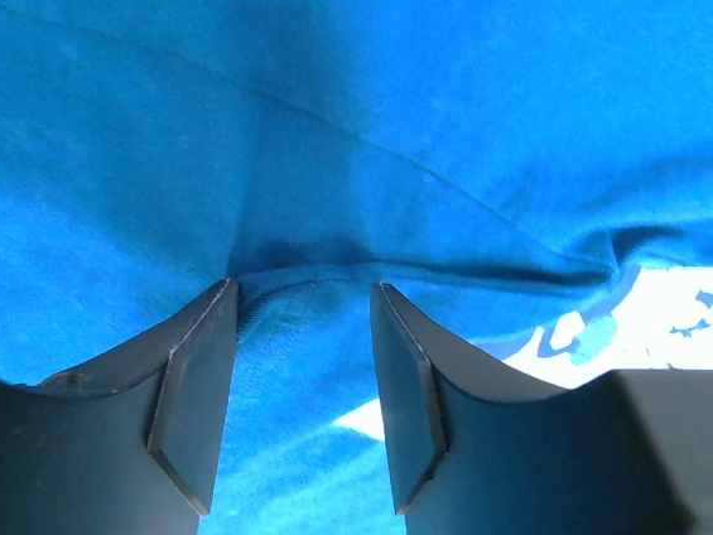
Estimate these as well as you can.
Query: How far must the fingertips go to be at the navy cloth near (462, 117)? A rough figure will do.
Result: 7 cm
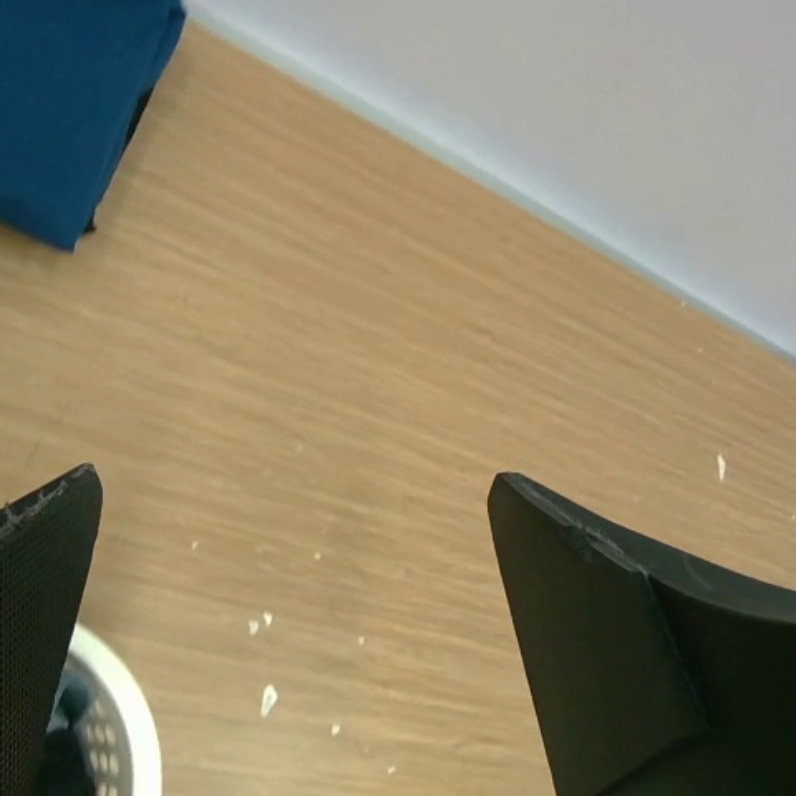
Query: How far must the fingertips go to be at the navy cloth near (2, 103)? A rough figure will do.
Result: 32 cm
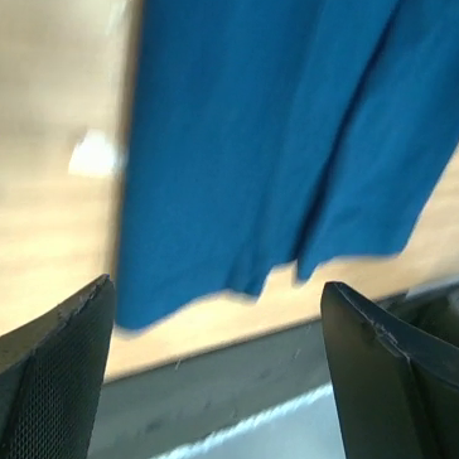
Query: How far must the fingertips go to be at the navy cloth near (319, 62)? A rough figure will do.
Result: 13 cm
